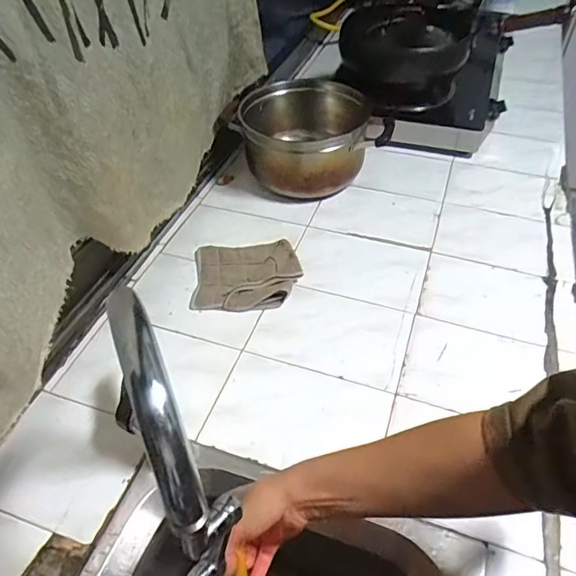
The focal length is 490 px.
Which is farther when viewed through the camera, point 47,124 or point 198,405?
point 198,405

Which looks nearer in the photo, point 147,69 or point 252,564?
point 252,564

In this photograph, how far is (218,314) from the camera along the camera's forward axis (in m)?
0.756

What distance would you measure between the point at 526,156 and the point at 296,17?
0.750 m

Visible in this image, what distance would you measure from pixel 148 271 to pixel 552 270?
66.8cm

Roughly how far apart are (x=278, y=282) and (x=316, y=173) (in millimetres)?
237

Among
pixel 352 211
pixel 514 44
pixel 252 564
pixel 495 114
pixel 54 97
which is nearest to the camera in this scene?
pixel 252 564

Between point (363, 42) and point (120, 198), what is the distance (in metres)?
0.700

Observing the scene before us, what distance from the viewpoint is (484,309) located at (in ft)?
2.485

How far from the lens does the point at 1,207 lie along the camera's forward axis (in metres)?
0.537

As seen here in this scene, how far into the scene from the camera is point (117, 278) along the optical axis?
795mm

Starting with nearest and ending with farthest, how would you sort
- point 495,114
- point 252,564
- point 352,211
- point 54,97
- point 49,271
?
point 252,564
point 54,97
point 49,271
point 352,211
point 495,114

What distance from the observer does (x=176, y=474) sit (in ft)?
0.953

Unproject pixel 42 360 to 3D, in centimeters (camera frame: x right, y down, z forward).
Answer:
(-31.5, 9.3, 63.3)

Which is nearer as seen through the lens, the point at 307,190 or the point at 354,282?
the point at 354,282

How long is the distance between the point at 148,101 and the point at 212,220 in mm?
250

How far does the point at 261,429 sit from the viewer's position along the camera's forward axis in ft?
2.063

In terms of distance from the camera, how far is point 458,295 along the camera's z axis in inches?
30.60

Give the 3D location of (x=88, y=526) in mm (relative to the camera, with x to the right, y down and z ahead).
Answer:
(-223, 267, 554)

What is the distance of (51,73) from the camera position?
537 mm

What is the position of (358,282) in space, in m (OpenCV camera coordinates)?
(0.113, -0.009, 0.792)

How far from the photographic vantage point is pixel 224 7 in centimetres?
89.6

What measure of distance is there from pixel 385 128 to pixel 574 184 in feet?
5.382
